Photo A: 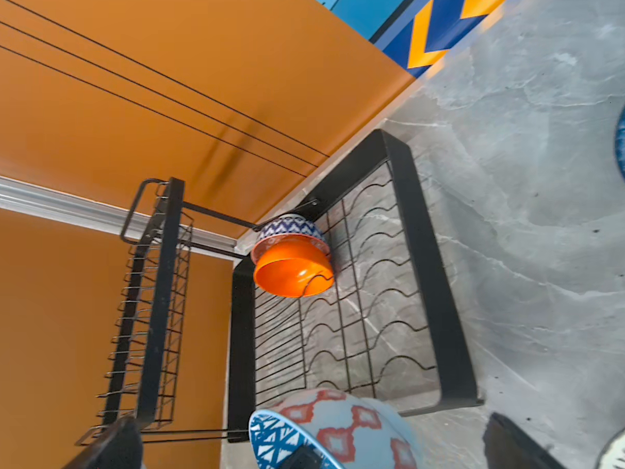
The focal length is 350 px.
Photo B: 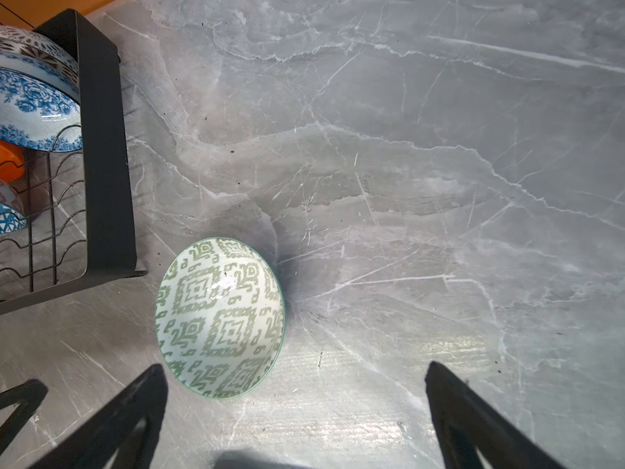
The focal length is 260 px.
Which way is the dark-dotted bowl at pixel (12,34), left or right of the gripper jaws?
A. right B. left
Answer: B
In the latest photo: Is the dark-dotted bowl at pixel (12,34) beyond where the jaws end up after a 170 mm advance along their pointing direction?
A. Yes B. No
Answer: A
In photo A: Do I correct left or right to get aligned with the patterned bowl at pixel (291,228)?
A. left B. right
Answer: A
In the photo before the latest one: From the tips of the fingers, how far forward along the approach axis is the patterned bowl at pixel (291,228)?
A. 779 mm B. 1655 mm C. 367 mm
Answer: C
